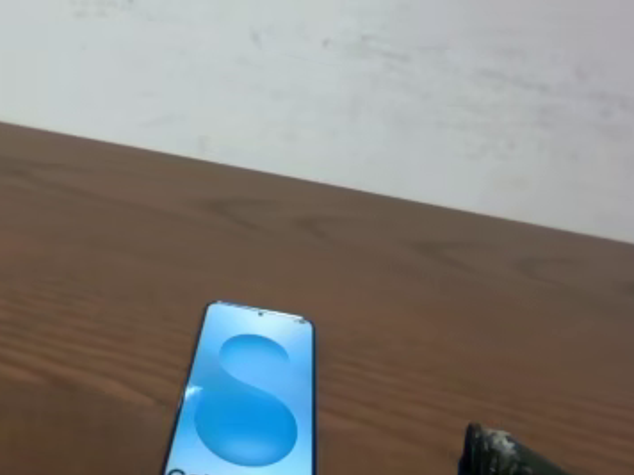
Which is closest to the camera between pixel (202, 27) and pixel (168, 264)?
Answer:
pixel (168, 264)
Which is closest to the camera between pixel (186, 294) and pixel (216, 413)?
Answer:
pixel (216, 413)
Which is closest to the camera between pixel (121, 349) and pixel (522, 239)?
Answer:
pixel (121, 349)
How far away from the viewer does pixel (284, 185) sit?
Answer:
roughly 60.0 centimeters
what's the real distance pixel (522, 239) to pixel (202, 27)
Answer:
roughly 38.2 centimeters
What's the 3D distance pixel (121, 349) to pixel (186, 294)?
Answer:
roughly 7.4 centimeters
Determine the distance from pixel (284, 185) to pixel (168, 264).
Answer:
roughly 20.3 centimeters
